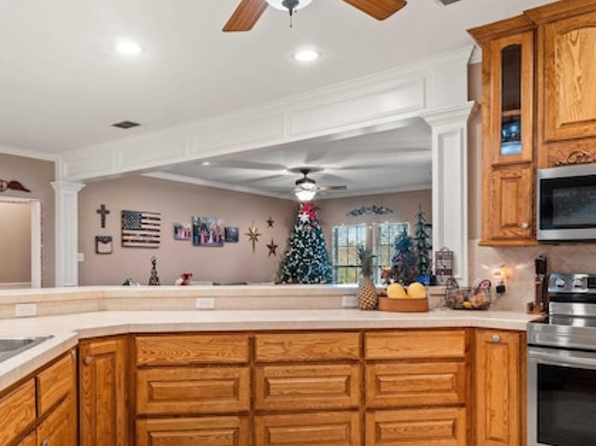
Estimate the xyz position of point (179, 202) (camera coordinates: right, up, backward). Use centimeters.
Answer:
(-188, 32, -816)

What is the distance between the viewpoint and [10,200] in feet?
20.2

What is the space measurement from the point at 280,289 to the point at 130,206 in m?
4.68

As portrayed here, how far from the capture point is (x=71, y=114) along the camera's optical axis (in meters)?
4.92

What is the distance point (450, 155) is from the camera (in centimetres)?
352

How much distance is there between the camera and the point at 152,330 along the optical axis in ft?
8.66

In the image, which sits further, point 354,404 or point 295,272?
point 295,272

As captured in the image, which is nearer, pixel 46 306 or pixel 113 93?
pixel 46 306

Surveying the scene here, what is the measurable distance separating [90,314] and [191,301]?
616 mm

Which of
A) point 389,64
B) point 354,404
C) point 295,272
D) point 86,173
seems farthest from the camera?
point 295,272

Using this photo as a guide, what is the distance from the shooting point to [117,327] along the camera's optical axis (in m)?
2.57

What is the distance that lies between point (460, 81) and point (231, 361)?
2.35 metres

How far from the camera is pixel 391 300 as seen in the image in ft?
10.5

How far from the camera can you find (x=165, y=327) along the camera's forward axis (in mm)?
2640

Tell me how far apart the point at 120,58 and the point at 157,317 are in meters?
1.90

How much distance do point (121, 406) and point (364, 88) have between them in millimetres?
2844

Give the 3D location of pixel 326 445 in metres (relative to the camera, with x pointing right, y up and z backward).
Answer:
(0.16, -1.23, -2.77)

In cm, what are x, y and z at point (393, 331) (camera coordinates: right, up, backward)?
(53, -61, -286)

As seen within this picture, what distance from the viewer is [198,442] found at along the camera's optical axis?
2.66 m

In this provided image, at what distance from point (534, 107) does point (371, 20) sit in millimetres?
1057

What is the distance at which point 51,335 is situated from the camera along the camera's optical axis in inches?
84.6

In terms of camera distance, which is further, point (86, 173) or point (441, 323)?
point (86, 173)

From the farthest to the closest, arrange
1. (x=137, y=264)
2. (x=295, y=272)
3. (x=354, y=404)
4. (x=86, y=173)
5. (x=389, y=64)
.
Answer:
1. (x=295, y=272)
2. (x=137, y=264)
3. (x=86, y=173)
4. (x=389, y=64)
5. (x=354, y=404)
